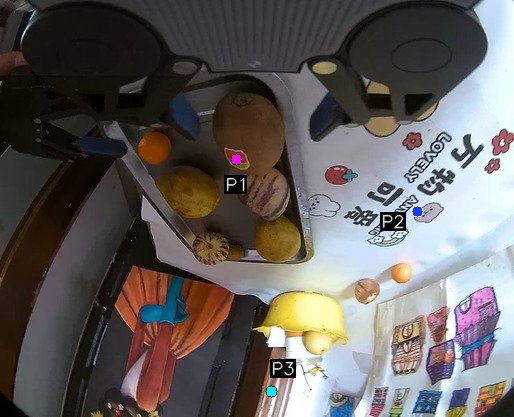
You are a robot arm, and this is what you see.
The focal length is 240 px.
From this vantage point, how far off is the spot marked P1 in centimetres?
16.1
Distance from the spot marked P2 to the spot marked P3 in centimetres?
53.6
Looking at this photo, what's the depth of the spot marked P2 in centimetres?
22.6
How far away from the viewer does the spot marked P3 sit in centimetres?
44.0
